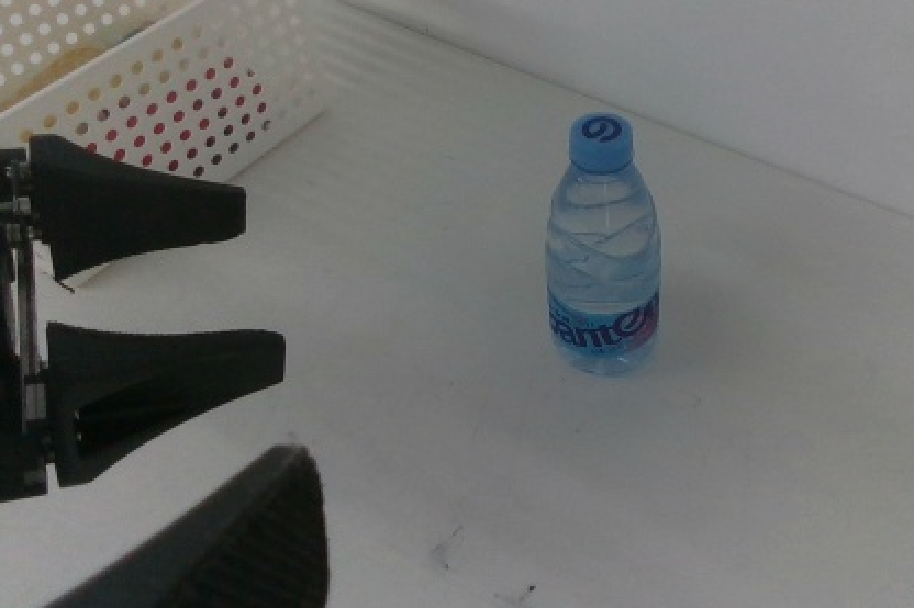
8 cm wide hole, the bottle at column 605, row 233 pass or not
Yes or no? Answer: yes
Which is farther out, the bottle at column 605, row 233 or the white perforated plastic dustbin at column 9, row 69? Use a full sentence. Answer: As for the bottle at column 605, row 233 and the white perforated plastic dustbin at column 9, row 69, the farther away is the white perforated plastic dustbin.
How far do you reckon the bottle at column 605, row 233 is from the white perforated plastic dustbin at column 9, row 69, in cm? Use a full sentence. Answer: The bottle at column 605, row 233 and the white perforated plastic dustbin at column 9, row 69 sit about 48.0 cm from each other.
